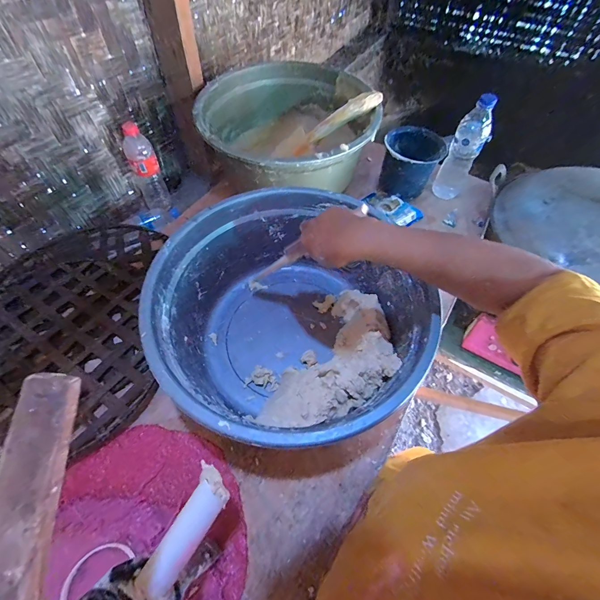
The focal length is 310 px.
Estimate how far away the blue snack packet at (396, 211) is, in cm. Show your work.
Edge pixels: (369, 194), (417, 222)
Real size ≈ 13.5 cm
Size in pixels = √((417 - 369)² + (222 - 194)²) = 56 px
Distance from the camera = focal length · real size / size in pixels = 310 · 13.5 / 56 = 74.7 cm
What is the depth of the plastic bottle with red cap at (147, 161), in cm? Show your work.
Edge pixels: (127, 121), (165, 212)
Real size ≈ 25.3 cm
Size in pixels = √((165 - 127)² + (212 - 121)²) = 99 px
Distance from the camera = focal length · real size / size in pixels = 310 · 25.3 / 99 = 79.2 cm
